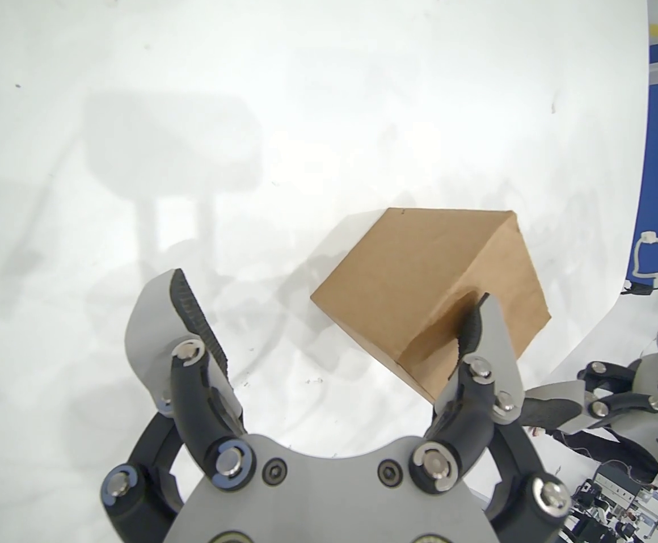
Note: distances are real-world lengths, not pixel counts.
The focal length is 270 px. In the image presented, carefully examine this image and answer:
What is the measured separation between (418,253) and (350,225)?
0.05m

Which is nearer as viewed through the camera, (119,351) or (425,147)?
(119,351)

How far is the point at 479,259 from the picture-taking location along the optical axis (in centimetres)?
11.0

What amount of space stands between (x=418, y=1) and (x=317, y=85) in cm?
8.9

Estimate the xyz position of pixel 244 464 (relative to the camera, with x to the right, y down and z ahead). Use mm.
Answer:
(-18, 41, 55)

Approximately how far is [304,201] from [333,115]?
4.9 cm

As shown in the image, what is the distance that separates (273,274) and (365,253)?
0.180 ft

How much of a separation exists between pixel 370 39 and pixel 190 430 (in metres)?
0.20

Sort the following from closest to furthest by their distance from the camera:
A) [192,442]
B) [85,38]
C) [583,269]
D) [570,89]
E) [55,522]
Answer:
[192,442] → [85,38] → [55,522] → [570,89] → [583,269]

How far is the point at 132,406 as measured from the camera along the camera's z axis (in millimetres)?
133

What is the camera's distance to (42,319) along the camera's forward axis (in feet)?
0.36

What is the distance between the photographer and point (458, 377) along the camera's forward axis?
80 mm

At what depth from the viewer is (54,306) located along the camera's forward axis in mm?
110

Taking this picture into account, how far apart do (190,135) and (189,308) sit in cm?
8.1

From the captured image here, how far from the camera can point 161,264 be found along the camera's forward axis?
12.7cm

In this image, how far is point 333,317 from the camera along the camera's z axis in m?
0.15

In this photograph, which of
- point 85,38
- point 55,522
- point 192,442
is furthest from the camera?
point 55,522

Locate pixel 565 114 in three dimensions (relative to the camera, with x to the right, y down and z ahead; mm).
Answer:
(230, -154, 251)

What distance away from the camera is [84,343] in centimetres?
11.8

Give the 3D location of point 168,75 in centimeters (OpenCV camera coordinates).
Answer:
(-6.8, -8.3, 11.3)

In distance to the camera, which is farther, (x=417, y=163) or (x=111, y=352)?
(x=417, y=163)

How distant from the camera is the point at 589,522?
155.70 inches

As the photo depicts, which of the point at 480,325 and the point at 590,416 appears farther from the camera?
the point at 590,416
